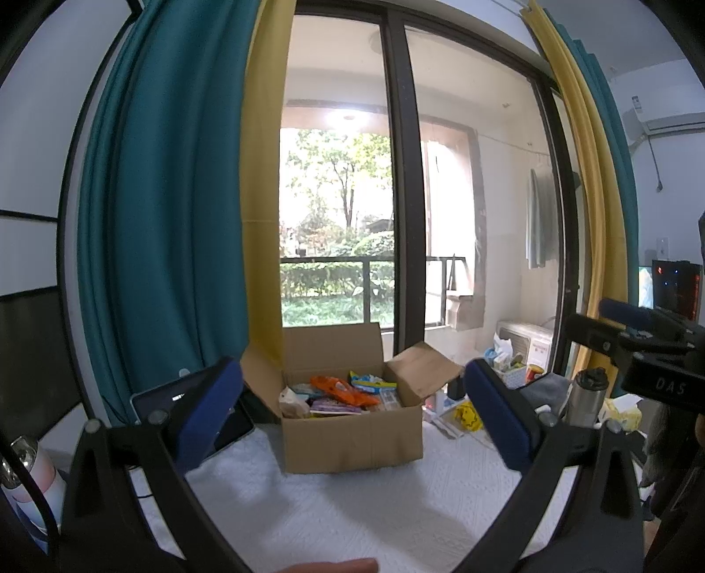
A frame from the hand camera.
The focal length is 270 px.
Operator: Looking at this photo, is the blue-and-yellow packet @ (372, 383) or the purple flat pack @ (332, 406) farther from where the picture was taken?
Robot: The blue-and-yellow packet.
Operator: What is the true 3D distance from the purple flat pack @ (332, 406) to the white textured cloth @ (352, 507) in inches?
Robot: About 8.1 inches.
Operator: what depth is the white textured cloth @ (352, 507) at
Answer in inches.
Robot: About 13.4 inches.
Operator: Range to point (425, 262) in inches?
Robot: About 28.9 inches.
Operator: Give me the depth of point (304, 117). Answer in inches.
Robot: About 26.6 inches.
